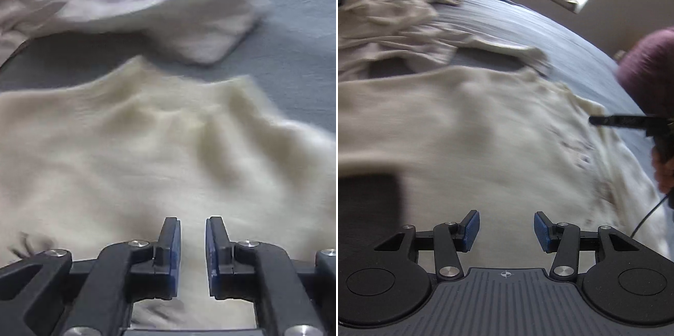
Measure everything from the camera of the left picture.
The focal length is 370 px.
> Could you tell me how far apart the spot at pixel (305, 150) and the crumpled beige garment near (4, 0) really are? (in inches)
17.0 inches
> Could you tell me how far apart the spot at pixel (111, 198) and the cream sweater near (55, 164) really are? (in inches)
2.2 inches
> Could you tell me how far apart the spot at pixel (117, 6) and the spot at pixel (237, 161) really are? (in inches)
8.8 inches
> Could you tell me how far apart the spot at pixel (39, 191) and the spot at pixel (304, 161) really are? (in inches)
6.6 inches
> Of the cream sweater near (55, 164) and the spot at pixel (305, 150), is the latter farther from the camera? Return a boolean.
false
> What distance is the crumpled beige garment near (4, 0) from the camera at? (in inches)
17.3 inches
